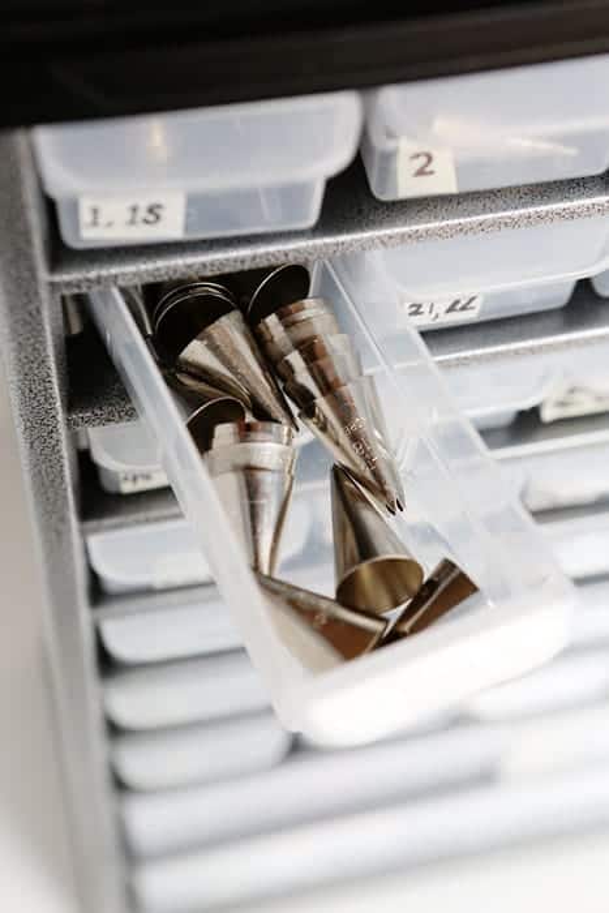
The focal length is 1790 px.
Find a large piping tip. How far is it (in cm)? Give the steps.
Location: (368, 552)
Opposite edges: (334, 467), (391, 609)
Apparent size = sqrt((391 - 334)**2 + (609 - 467)**2) = 153 px
Real size ~ 3.1 cm
Distance from the camera = focal length * real size / apparent size = 1790 * 3.1 / 153 = 36.3 cm
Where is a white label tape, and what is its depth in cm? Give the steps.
Location: (132, 217)
Opposite edges: (78, 219), (185, 214)
Apparent size = sqrt((185 - 78)**2 + (219 - 214)**2) = 107 px
Real size ~ 2.1 cm
Distance from the camera = focal length * real size / apparent size = 1790 * 2.1 / 107 = 35.1 cm
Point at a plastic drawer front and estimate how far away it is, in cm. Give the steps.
Location: (196, 168)
Opposite edges: (47, 192), (355, 148)
Apparent size = sqrt((355 - 47)**2 + (192 - 148)**2) = 311 px
Real size ~ 6.1 cm
Distance from the camera = focal length * real size / apparent size = 1790 * 6.1 / 311 = 35.1 cm
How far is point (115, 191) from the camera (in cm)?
34.6
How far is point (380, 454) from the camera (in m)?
0.382
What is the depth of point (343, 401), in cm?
38.3
